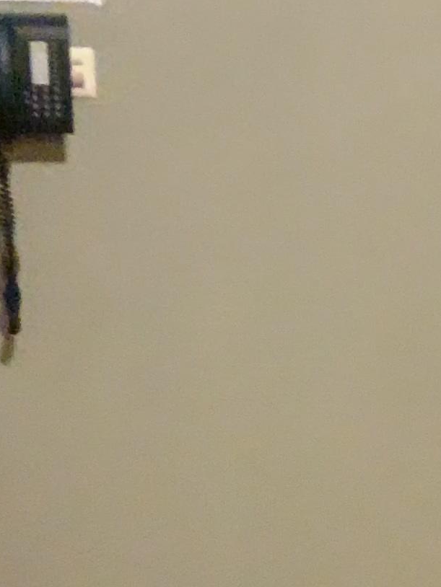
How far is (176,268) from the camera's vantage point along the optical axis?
2.28m

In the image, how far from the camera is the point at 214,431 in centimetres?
235

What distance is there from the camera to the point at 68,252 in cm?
224

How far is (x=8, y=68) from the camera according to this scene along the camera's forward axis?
6.90 feet

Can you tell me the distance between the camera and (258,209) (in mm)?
2293

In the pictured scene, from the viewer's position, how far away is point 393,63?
2297 millimetres

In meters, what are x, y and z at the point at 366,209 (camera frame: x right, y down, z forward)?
(0.29, -0.17, 2.33)

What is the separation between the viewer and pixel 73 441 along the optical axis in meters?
2.30

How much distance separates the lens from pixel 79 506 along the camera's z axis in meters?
2.31

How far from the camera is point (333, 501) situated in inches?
95.0
